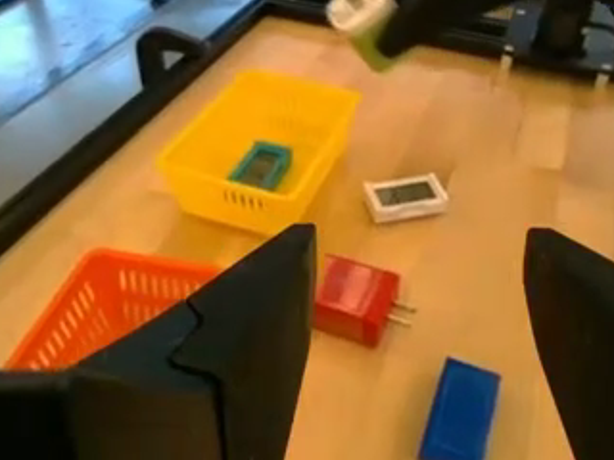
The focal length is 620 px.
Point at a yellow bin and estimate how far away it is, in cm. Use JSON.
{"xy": [250, 108], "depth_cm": 57.3}
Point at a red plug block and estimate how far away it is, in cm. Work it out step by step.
Position in the image: (359, 296)
Opposite edges: (342, 337), (365, 264)
Span in pixels = sqrt((365 - 342)^2 + (337 - 264)^2) = 77 px
Physical span: about 5.0 cm
Depth = focal length * physical span / span in pixels = 620 * 5.0 / 77 = 40.3 cm
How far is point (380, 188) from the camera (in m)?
0.512
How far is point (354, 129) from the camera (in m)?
0.601
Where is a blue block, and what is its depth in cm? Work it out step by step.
Position in the image: (465, 411)
Opposite edges: (429, 409), (492, 427)
Span in pixels = sqrt((492 - 429)^2 + (427 - 409)^2) = 66 px
Physical span: about 3.6 cm
Depth = focal length * physical span / span in pixels = 620 * 3.6 / 66 = 33.8 cm
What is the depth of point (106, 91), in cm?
219.9
